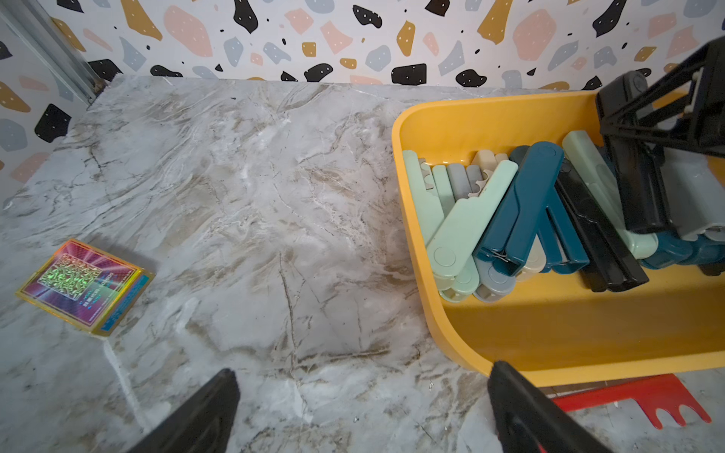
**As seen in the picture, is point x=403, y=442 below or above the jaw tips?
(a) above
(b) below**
(b) below

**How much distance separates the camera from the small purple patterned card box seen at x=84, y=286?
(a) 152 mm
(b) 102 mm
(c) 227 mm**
(c) 227 mm

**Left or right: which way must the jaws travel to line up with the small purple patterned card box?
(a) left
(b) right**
(a) left

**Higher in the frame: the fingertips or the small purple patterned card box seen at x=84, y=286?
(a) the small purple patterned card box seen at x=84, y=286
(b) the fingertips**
(a) the small purple patterned card box seen at x=84, y=286

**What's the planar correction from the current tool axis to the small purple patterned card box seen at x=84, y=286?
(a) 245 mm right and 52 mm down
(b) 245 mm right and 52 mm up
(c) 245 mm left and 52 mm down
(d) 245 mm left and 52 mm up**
(c) 245 mm left and 52 mm down

